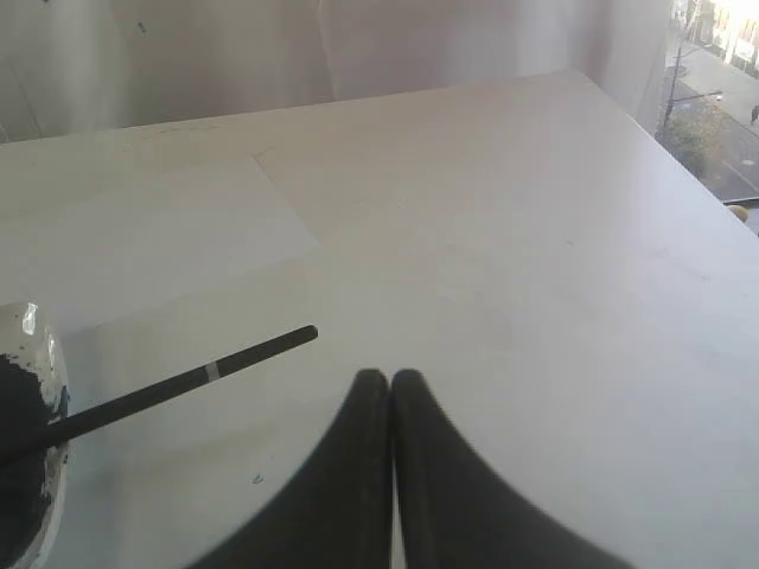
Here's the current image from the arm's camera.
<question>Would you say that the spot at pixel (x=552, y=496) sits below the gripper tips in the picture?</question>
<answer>Yes.</answer>
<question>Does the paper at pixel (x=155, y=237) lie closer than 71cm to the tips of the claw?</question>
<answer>Yes.</answer>
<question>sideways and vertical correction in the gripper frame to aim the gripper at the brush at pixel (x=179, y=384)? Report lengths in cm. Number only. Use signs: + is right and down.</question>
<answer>(-10.2, 9.3)</answer>
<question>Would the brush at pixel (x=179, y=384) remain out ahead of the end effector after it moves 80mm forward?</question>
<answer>Yes.</answer>
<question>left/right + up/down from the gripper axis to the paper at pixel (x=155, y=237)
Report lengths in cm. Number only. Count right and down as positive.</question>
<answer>(-18.3, 8.0)</answer>
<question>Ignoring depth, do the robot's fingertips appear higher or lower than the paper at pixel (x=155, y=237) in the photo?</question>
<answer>Lower.</answer>
